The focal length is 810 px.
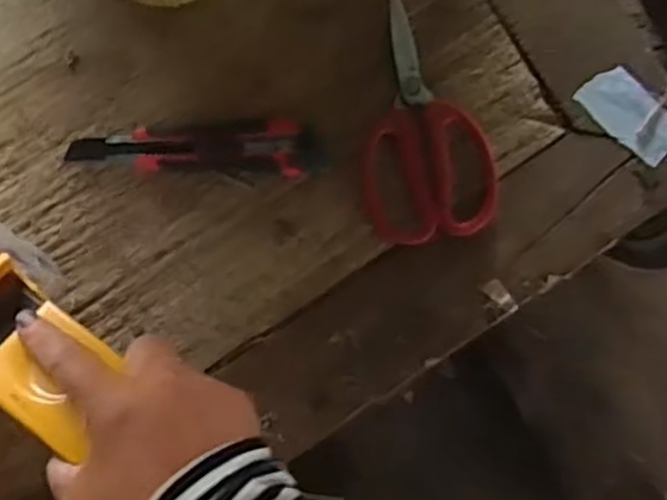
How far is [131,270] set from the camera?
590 mm

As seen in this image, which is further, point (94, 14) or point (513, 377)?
point (513, 377)

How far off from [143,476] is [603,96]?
47.1cm

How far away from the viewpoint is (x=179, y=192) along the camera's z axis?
59.1 cm

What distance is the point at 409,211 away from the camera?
614 millimetres

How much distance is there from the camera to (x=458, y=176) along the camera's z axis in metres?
0.616

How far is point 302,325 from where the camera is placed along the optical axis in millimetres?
619

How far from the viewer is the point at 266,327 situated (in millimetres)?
610

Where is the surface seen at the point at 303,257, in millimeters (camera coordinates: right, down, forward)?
(-23, 5, 607)

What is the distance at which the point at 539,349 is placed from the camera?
127.1 cm

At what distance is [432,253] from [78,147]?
0.903 ft

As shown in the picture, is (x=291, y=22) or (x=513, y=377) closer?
(x=291, y=22)

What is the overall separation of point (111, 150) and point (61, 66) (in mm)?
73

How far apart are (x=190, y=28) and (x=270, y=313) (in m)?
0.223

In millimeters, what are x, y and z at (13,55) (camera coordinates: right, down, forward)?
(-234, -143, 575)

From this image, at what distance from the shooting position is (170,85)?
0.597m

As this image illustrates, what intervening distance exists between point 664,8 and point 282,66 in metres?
0.478

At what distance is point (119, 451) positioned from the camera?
1.189 feet

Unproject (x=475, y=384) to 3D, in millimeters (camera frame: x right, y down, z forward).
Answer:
(225, 215, 1323)

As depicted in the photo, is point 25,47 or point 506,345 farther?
point 506,345

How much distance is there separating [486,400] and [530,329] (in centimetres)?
13.5
